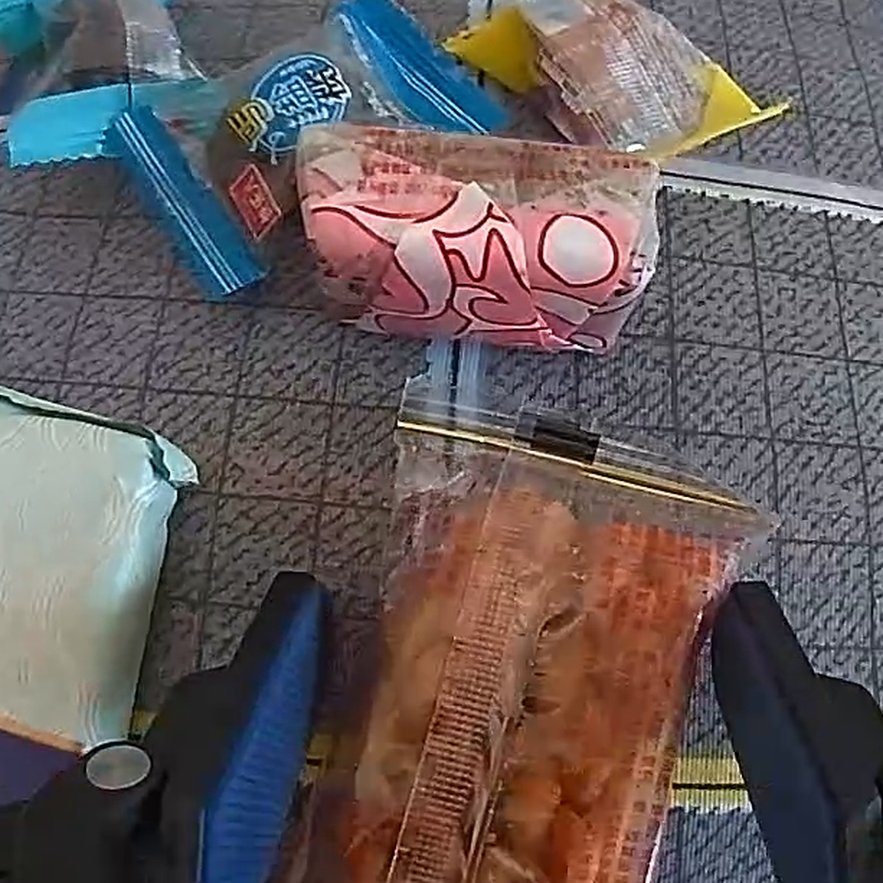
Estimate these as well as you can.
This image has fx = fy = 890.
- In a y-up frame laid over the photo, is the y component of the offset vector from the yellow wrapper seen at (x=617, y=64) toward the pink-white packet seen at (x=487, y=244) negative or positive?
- negative
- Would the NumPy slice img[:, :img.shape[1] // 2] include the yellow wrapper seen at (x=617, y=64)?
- no
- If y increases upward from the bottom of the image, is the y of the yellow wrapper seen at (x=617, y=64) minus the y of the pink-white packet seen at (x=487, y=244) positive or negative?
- positive
